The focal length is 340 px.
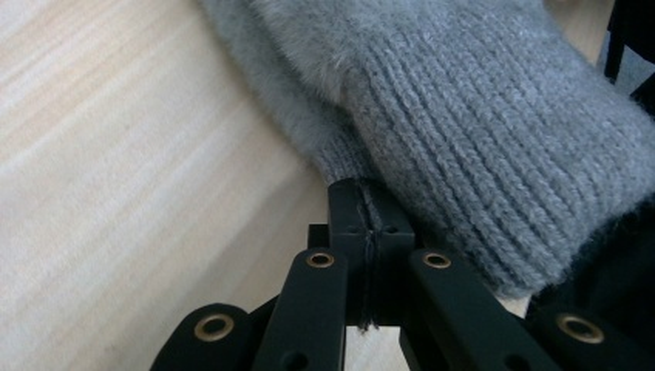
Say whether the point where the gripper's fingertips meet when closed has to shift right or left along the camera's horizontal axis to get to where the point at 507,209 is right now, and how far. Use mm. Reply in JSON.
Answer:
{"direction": "right", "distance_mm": 39}

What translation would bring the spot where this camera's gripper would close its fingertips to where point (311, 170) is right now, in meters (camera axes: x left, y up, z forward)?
(0.016, 0.013, 0.020)

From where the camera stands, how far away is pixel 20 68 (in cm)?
11.6

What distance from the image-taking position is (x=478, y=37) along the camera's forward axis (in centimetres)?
10.8

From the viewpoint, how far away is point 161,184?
0.12 meters

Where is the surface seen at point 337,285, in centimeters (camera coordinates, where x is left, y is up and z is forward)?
(-0.2, -1.9, 6.4)

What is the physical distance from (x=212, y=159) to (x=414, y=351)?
9.4 centimetres

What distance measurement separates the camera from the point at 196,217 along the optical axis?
0.388ft

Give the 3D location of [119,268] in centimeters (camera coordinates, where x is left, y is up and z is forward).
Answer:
(6.7, -2.6, 10.7)

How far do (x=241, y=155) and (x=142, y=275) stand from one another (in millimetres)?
53

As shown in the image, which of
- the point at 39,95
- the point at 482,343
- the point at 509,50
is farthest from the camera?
the point at 39,95

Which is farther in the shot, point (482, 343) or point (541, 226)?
point (541, 226)

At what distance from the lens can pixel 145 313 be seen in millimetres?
106

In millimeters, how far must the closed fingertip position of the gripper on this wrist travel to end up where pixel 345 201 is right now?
22

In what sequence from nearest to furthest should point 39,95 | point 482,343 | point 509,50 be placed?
point 482,343, point 509,50, point 39,95

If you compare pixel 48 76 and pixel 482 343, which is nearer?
pixel 482 343

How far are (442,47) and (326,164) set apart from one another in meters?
0.06

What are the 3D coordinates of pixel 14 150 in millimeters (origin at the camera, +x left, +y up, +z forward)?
(102, 11, 108)

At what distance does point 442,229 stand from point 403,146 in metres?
0.03

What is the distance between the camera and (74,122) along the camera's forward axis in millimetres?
115

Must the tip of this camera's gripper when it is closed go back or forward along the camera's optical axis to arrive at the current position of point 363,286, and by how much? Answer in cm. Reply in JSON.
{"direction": "back", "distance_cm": 3.2}

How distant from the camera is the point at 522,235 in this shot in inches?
3.73

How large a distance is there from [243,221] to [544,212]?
95 millimetres

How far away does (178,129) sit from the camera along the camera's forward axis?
4.93 inches

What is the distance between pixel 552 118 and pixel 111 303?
0.14 meters

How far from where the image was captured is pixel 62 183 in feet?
0.36

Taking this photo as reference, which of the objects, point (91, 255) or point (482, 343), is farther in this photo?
point (91, 255)
